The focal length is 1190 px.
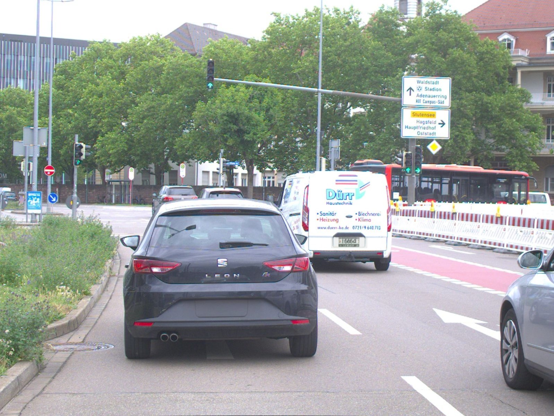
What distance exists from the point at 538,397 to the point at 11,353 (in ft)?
13.3

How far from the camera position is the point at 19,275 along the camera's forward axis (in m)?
16.7

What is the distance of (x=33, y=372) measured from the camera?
915cm

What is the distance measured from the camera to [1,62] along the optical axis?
1103cm

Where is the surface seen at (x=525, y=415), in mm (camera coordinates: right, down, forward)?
(1670, 1382, 8024)

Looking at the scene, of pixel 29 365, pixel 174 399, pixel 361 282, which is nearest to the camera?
pixel 174 399

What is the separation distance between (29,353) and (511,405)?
3778 mm

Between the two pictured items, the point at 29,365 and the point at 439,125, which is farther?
the point at 439,125

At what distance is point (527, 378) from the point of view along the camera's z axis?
8.75m

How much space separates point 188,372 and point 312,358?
1.07 meters

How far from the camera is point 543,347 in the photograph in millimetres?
8531

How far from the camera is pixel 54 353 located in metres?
10.3

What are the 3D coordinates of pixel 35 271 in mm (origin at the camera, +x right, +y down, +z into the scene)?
(-3452, 898, 16888)

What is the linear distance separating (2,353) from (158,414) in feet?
6.30

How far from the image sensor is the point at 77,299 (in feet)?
48.1

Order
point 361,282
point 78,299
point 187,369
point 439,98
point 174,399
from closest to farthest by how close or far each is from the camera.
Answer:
point 174,399 < point 187,369 < point 78,299 < point 361,282 < point 439,98

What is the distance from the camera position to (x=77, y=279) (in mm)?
15899

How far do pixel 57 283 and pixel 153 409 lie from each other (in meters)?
7.90

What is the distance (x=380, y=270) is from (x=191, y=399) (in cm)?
1523

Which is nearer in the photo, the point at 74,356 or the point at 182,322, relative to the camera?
the point at 182,322

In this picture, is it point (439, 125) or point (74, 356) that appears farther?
point (439, 125)

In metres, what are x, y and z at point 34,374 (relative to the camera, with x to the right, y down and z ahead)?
(-1.89, 1.29, 9.23)

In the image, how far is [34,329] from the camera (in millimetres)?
9609
